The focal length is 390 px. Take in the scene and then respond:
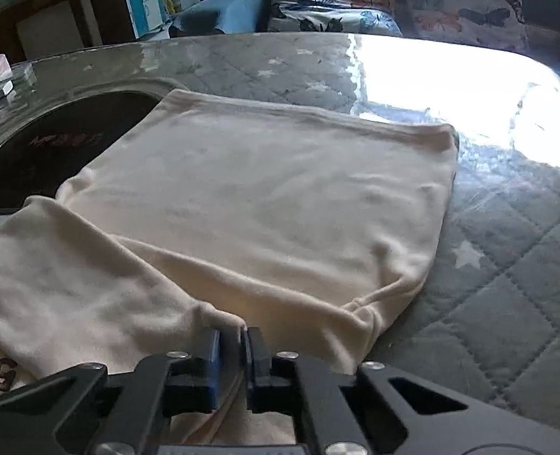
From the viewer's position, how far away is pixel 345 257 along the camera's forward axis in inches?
8.23

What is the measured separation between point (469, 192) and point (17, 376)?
11.53 inches

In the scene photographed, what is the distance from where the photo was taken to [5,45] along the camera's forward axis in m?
2.121

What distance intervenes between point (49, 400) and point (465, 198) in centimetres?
25.8

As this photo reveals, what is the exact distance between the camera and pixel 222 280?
178mm

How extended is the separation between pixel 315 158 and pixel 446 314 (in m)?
0.148

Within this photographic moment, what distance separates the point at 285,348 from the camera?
162mm

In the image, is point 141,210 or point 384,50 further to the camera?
point 384,50

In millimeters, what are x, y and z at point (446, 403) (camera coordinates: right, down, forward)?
(36, 36, 70)

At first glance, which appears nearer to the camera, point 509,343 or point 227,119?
point 509,343

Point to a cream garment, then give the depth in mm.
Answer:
(255, 204), 248 mm

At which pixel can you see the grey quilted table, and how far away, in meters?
(547, 257), 0.203 meters

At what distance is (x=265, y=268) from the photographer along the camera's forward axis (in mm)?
208

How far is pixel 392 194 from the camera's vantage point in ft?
0.802

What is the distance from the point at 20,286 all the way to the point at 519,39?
207.8 centimetres

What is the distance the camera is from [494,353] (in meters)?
0.163

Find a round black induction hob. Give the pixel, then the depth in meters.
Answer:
(54, 151), 0.350 meters

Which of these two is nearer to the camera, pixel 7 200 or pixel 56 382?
pixel 56 382

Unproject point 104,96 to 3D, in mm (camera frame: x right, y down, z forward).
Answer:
(-218, -171, 441)

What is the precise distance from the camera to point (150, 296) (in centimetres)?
16.8
